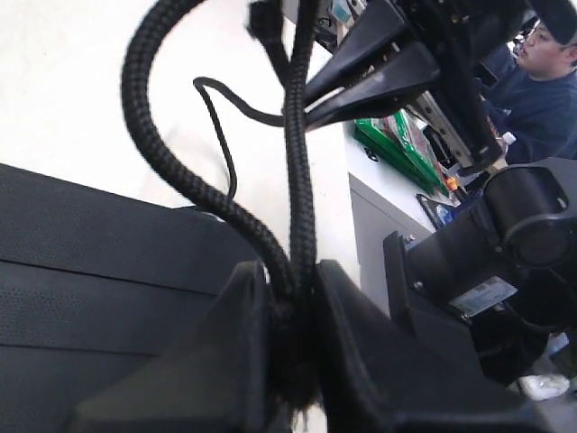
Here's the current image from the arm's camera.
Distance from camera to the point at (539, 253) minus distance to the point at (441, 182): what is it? approx. -69.1 cm
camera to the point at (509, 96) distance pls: approx. 192.0 cm
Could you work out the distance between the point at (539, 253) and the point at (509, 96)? approx. 173.5 cm
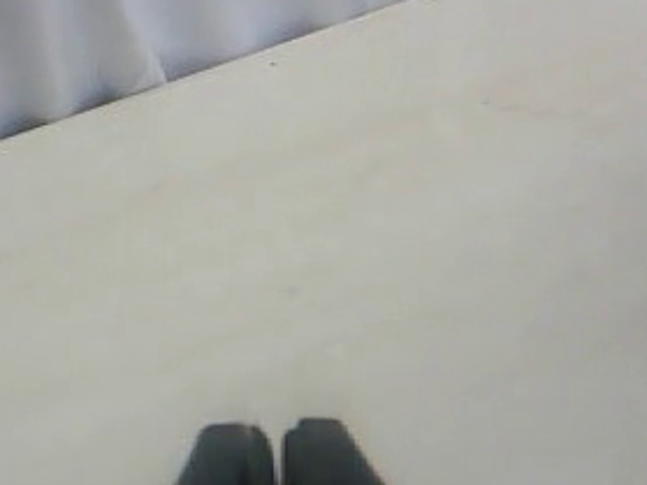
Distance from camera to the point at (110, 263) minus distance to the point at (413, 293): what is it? approx. 7.3 cm
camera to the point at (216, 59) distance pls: approx. 70.1 cm
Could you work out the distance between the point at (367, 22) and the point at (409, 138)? approx. 15.5 cm
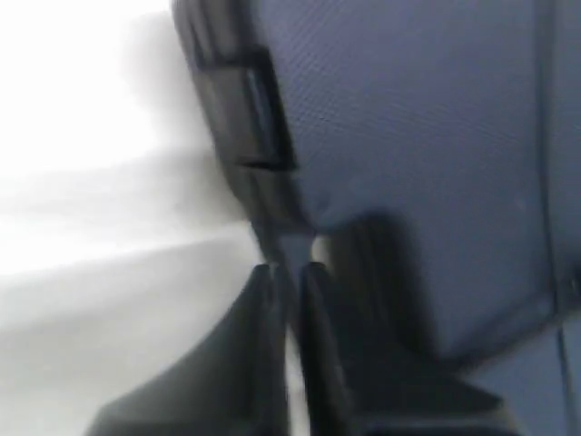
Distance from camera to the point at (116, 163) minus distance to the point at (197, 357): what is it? approx. 10.5 cm
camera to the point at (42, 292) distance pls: approx. 16.9 cm
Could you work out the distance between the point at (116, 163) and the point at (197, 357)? approx. 12.5 cm
